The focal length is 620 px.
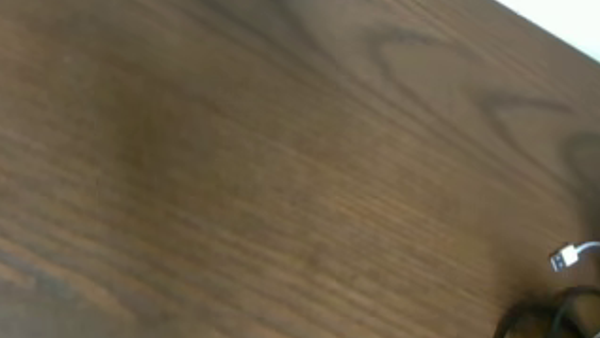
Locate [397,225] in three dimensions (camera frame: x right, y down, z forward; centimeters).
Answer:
(7.2, 4.2, 44.6)

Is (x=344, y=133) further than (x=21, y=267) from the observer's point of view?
Yes

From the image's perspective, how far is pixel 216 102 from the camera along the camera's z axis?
420 millimetres

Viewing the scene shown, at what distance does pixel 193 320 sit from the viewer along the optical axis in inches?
14.91

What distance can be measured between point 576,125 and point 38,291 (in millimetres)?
452

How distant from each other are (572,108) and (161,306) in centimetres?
39.7

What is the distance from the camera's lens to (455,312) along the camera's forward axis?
0.447 m

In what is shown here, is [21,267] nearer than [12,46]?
Yes

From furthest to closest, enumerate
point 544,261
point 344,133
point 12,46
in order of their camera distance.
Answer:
point 544,261, point 344,133, point 12,46

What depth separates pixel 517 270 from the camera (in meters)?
0.477

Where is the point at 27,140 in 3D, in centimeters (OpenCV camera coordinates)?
(-16.0, -1.7, 37.1)

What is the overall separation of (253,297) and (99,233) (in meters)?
0.103

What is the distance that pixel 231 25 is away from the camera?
0.439m

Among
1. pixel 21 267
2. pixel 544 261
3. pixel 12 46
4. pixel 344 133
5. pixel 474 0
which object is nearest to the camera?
pixel 21 267

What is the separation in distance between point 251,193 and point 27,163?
136mm

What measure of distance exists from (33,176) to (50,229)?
33 millimetres

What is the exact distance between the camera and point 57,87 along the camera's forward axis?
0.385 metres

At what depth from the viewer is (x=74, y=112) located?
0.385 m

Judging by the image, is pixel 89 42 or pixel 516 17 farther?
pixel 516 17

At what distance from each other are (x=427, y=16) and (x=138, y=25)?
0.768ft

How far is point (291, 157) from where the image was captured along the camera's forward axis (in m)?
0.430

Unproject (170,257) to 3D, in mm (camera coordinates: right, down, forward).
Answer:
(-79, 55, 384)

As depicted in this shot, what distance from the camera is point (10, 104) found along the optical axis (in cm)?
37.3
